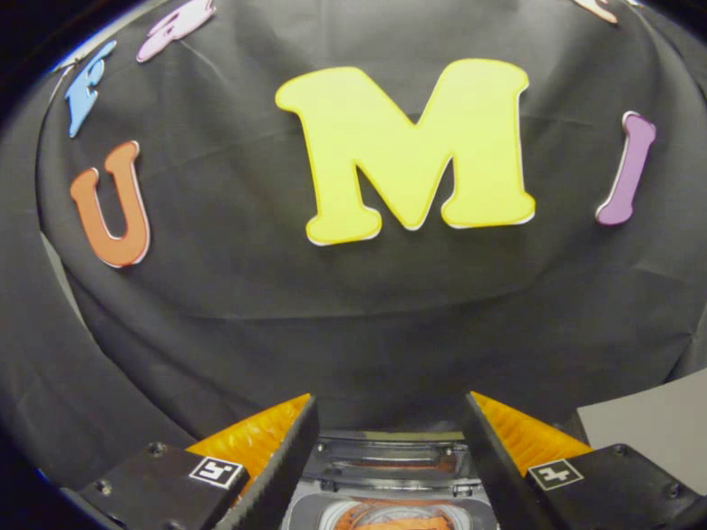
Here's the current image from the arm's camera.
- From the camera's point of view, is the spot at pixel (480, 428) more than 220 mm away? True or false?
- false
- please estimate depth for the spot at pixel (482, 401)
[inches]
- ~4.8 in
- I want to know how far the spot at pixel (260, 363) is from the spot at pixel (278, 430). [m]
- ~0.589 m
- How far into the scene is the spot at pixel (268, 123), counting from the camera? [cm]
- ~39.3 cm
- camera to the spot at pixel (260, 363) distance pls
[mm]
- ~630 mm
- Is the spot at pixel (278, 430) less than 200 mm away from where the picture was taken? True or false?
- true
